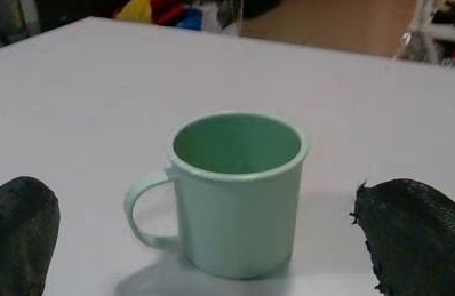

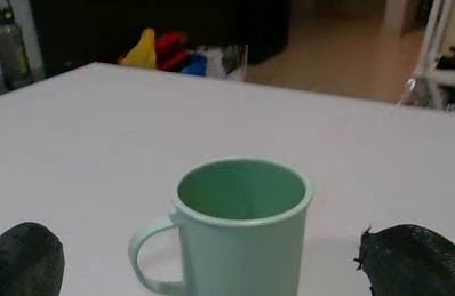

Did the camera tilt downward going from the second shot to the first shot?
Yes.

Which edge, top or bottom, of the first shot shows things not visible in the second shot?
Bottom.

